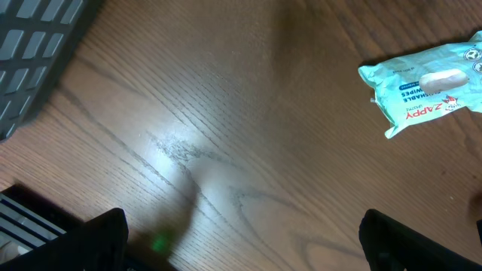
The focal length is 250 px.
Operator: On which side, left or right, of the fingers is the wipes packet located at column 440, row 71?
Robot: right
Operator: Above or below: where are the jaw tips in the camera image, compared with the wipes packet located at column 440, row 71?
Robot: below
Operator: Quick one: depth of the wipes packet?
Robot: 23.8 centimetres
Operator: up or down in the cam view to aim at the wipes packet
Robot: up
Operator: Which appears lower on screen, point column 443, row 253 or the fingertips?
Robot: point column 443, row 253
